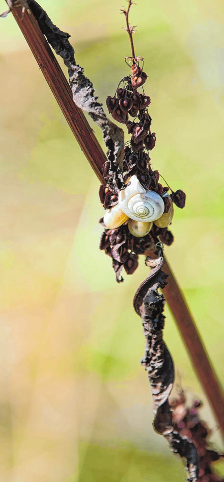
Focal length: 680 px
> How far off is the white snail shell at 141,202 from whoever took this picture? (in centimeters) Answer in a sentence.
The camera sees the white snail shell at 141,202 at a depth of 19.7 cm.
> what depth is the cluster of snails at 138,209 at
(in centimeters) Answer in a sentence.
Looking through the camera, the cluster of snails at 138,209 is about 19.7 cm away.
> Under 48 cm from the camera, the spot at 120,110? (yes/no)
Yes
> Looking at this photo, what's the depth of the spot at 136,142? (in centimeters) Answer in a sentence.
The spot at 136,142 appears at a camera distance of 19.3 cm.
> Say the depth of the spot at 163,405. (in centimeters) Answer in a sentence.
Looking through the camera, the spot at 163,405 is about 21.2 cm away.
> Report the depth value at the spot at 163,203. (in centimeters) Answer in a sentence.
The range from the camera to the spot at 163,203 is 20.1 cm.
